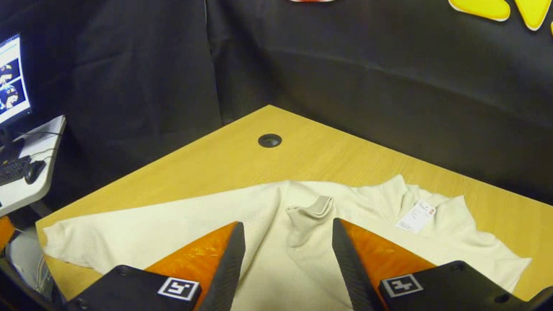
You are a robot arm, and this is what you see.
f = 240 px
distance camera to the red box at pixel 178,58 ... No red box visible.
small white tag pixel ... 414,216
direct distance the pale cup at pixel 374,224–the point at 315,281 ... Not in view.
